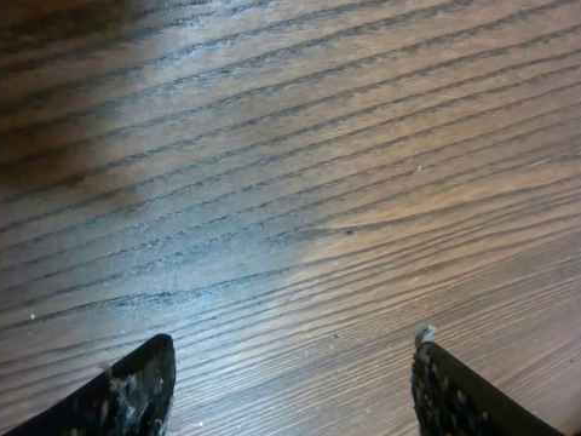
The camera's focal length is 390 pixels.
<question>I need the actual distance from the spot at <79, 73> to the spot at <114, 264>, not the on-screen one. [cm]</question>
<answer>approx. 5.4 cm</answer>
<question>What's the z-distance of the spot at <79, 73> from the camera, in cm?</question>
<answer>approx. 9.2 cm</answer>
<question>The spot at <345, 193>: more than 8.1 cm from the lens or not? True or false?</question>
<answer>true</answer>
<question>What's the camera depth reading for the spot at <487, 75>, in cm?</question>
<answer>approx. 13.7 cm</answer>
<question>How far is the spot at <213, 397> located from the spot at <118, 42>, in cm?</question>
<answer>approx. 13.6 cm</answer>
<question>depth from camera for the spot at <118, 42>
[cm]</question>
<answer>approx. 9.2 cm</answer>
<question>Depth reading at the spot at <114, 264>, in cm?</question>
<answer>approx. 11.8 cm</answer>
